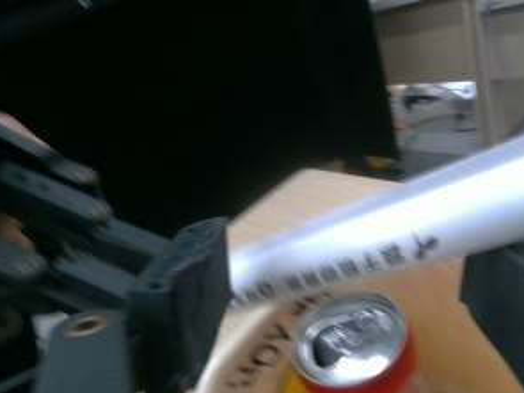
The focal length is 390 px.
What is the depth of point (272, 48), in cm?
148.7
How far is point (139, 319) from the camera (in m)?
0.068
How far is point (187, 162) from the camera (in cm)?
129.5
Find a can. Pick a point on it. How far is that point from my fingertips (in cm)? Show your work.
Where the fingertips would meet: at (342, 235), depth ≈ 11.2 cm
Can: at (356, 352), depth ≈ 16.9 cm
Ahead = object depth - fingertip depth = 16.9 - 11.2 = 5.7 cm
Right of the fingertips ≈ 1.0 cm
Down from the fingertips ≈ 5.5 cm
Total distance = √(ahead² + right² + down²) = √(5.7² + 1.0² + 5.5²) = 8.0 cm
